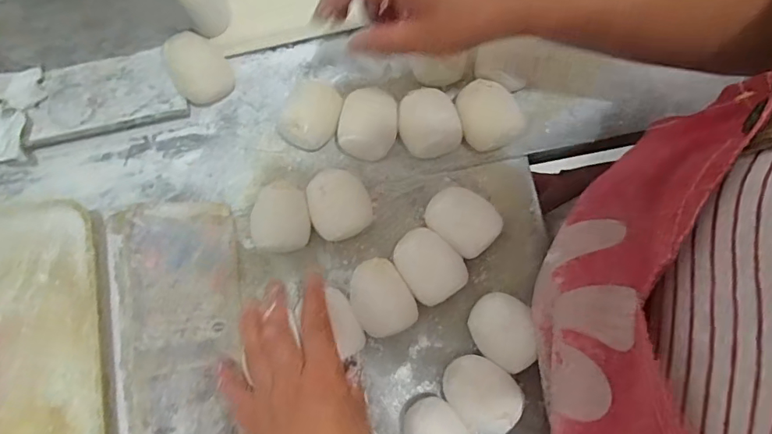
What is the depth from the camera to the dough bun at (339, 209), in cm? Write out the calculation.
Opposite edges: (338, 168), (338, 241)
True span across the view ≈ 6.5 cm
Apparent span = 241 - 168 = 73 px
Focal length ≈ 480 px
Depth = focal length * true span / apparent span = 480 * 6.5 / 73 = 42.7 cm
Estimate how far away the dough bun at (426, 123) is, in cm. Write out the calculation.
Opposite edges: (430, 87), (430, 158)
True span across the view ≈ 6.4 cm
Apparent span = 158 - 87 = 71 px
Depth = focal length * true span / apparent span = 480 * 6.4 / 71 = 43.3 cm
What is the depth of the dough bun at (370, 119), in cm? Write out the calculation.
Opposite edges: (368, 87), (368, 161)
True span across the view ≈ 6.9 cm
Apparent span = 161 - 87 = 74 px
Depth = focal length * true span / apparent span = 480 * 6.9 / 74 = 44.8 cm
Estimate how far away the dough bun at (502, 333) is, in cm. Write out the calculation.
Opposite edges: (509, 294), (509, 372)
True span across the view ≈ 6.6 cm
Apparent span = 372 - 294 = 78 px
Depth = focal length * true span / apparent span = 480 * 6.6 / 78 = 40.6 cm
